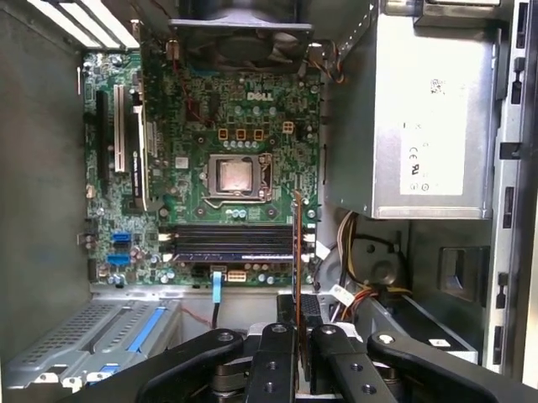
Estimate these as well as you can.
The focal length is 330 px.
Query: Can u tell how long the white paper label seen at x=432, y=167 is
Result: 75 mm
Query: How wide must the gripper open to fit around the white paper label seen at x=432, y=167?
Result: 43 mm
